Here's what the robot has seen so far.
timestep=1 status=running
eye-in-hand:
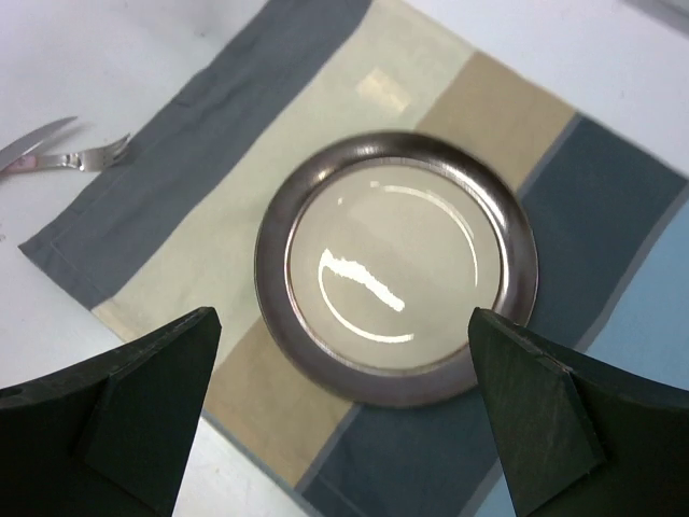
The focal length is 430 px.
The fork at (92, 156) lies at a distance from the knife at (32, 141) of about 6.4 cm.
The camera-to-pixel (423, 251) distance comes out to 35.2 cm.
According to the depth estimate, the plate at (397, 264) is 35.1 cm from the camera.
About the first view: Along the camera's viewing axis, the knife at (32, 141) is 40.7 cm out.
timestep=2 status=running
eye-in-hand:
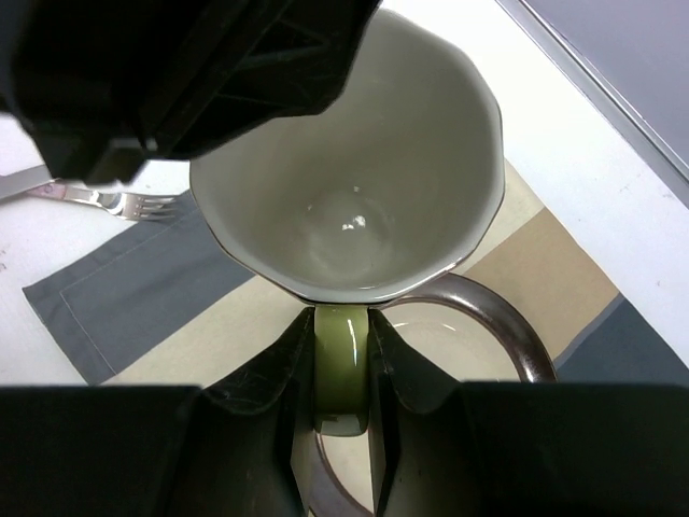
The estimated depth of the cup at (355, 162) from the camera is 15.3 cm.
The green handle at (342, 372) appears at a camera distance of 11.5 cm.
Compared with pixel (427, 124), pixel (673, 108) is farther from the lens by 30.8 cm.
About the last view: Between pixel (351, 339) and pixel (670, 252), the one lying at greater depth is pixel (670, 252).
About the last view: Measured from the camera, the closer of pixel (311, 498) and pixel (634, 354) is pixel (311, 498).
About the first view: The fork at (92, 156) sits 40.1 cm from the camera.
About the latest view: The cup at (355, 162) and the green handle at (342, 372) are 7.6 cm apart.
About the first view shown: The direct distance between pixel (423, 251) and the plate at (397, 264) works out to 2.4 cm.
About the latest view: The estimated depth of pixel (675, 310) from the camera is 40.6 cm.
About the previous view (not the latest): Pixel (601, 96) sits 39.2 cm from the camera.
